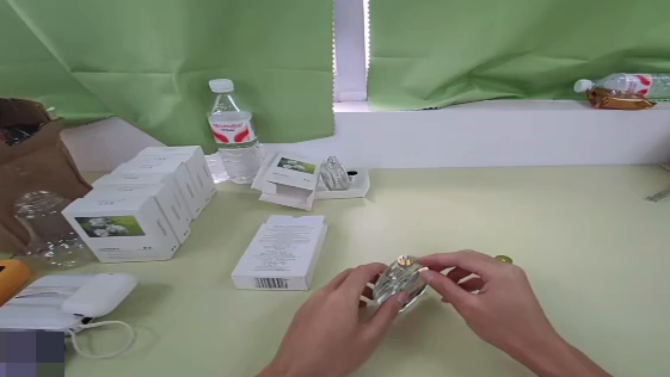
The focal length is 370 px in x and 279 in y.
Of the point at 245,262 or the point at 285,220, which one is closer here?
the point at 245,262

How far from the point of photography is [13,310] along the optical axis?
0.42 metres

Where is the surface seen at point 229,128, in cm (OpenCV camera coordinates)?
(-15.5, -12.2, 59.1)

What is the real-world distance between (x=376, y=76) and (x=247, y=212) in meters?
0.38

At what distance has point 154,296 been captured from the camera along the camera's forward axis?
446 millimetres

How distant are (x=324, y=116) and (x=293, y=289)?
35.6 centimetres

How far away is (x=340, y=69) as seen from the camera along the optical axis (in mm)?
621

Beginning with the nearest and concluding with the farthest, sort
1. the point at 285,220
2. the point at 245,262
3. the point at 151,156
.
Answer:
1. the point at 245,262
2. the point at 285,220
3. the point at 151,156

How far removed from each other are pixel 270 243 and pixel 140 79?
371 millimetres

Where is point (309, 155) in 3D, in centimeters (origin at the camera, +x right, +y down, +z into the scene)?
(-4.0, -7.6, 65.3)

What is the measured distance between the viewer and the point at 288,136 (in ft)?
2.12

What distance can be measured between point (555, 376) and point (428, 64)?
0.59m

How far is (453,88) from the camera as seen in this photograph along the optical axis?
0.64m

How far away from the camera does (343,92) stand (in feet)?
2.15

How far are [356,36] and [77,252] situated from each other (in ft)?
1.79

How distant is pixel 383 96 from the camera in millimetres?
659

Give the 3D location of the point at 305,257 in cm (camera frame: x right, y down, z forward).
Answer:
(-3.0, 10.1, 44.1)

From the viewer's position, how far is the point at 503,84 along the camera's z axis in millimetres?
632

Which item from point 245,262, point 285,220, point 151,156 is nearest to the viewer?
point 245,262

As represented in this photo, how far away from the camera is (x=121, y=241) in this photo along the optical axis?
48.4 centimetres

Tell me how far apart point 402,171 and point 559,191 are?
25.8cm
